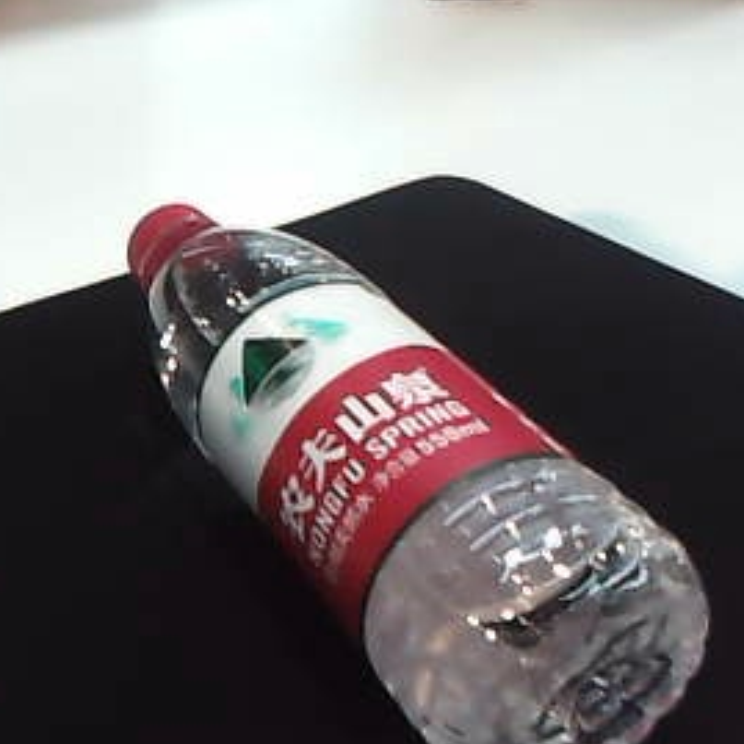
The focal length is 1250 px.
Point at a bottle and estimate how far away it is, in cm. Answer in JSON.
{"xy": [524, 612], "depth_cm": 23.2}
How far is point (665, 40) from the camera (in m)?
0.693
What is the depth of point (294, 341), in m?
0.301
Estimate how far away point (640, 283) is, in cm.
45.2
